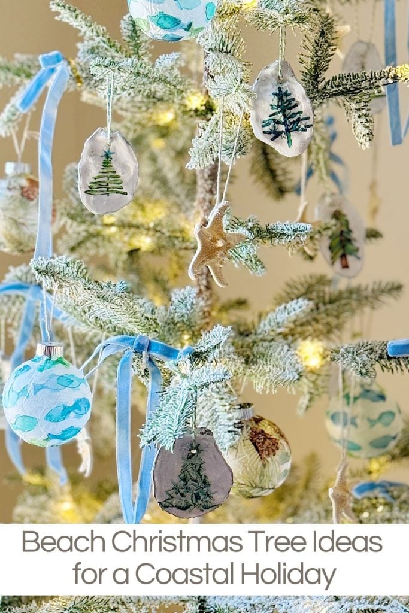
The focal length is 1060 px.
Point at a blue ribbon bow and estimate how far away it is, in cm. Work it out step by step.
Pixel: (124, 413)
Endpoints: (132, 521), (135, 337)
Size in the image = sqrt((135 - 132)^2 + (521 - 337)^2) = 184 px
Actual size: about 16.6 cm
Depth = focal length * actual size / size in the image = 1060 * 16.6 / 184 = 95.6 cm
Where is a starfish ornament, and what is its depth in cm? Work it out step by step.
Pixel: (213, 245)
Endpoints: (196, 278), (224, 202)
Size in the image = sqrt((224 - 196)^2 + (278 - 202)^2) = 81 px
Actual size: about 7.0 cm
Depth = focal length * actual size / size in the image = 1060 * 7.0 / 81 = 91.6 cm
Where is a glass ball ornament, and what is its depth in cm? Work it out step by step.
Pixel: (258, 457)
Endpoints: (255, 496), (260, 416)
Size in the image = sqrt((260 - 255)^2 + (496 - 416)^2) = 80 px
Actual size: about 7.5 cm
Depth = focal length * actual size / size in the image = 1060 * 7.5 / 80 = 99.4 cm
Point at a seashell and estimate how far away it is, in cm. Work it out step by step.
Pixel: (282, 110)
Endpoints: (271, 64), (291, 157)
Size in the image = sqrt((291 - 271)^2 + (157 - 64)^2) = 95 px
Actual size: about 8.0 cm
Depth = focal length * actual size / size in the image = 1060 * 8.0 / 95 = 89.3 cm
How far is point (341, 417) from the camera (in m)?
1.228
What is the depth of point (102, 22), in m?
0.983
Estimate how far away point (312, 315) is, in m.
1.203
